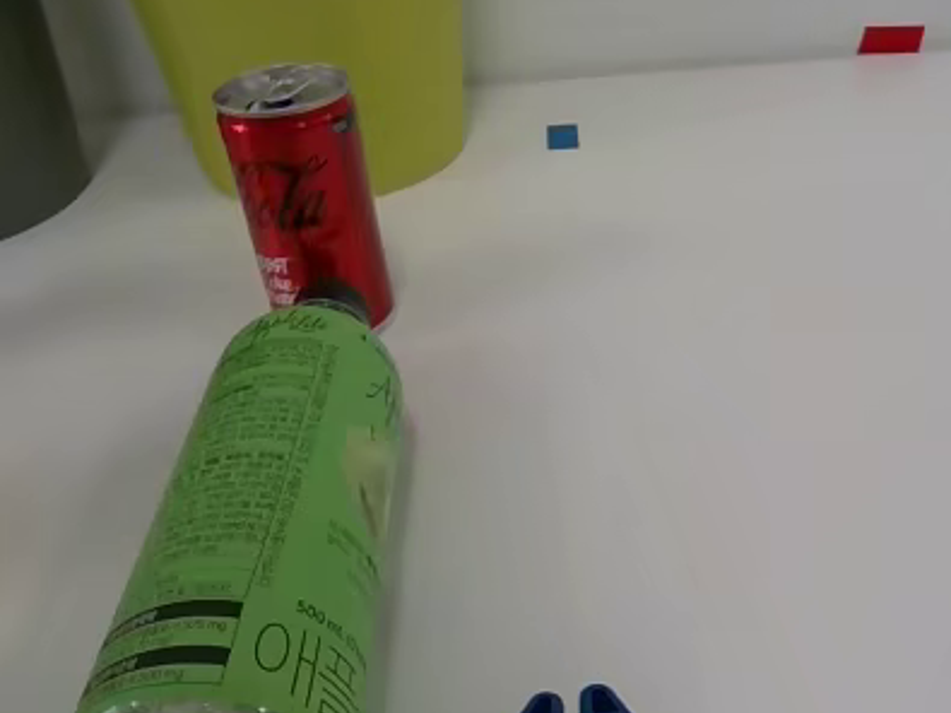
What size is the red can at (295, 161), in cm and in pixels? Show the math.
Actual size ≈ 8.6 cm
Edge pixels: (276, 65), (321, 284)
Size in the image = √((321 - 276)² + (284 - 65)²) = 224 px
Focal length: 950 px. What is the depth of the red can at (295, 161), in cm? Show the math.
Depth = focal length · actual size / size in the image = 950 · 8.6 / 224 = 36.5 cm
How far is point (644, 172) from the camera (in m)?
0.530
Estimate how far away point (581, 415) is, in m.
0.361
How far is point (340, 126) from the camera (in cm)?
35.3
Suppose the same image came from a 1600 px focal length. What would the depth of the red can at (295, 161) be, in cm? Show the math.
Depth = focal length · actual size / size in the image = 1600 · 8.6 / 224 = 61.4 cm
